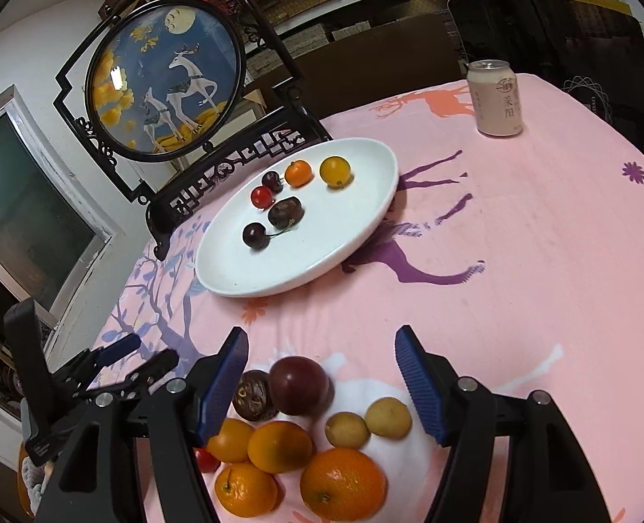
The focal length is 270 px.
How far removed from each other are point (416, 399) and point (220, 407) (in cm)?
7.0

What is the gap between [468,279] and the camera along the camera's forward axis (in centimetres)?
17.3

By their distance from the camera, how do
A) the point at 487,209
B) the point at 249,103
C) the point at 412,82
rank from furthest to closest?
the point at 249,103 → the point at 412,82 → the point at 487,209

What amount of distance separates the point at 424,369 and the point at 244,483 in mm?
127

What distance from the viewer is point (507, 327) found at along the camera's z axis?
0.138 m

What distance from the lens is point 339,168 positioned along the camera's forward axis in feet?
0.969

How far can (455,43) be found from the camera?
2.177 feet

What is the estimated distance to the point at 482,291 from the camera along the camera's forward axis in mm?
163

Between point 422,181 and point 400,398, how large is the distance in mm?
209

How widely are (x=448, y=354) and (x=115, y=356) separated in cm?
30.0

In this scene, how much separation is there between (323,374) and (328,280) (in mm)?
90

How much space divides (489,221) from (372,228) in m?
0.099

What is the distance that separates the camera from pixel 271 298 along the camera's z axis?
25.1 cm

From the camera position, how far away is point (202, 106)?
1.233 ft

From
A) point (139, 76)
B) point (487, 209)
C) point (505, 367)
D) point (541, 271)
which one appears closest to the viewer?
point (505, 367)

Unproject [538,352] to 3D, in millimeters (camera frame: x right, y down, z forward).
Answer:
(128, 54, 117)

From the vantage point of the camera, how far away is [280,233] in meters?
0.305

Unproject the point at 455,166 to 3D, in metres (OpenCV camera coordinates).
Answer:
(0.141, -0.101, 0.252)

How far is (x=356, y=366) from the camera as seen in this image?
17.3 centimetres

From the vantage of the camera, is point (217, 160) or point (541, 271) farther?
point (217, 160)

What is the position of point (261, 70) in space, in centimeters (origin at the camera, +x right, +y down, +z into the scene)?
(-27.2, -85.1, 98.3)

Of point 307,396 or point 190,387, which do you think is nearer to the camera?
point 190,387

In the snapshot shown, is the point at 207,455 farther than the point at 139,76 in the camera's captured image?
No
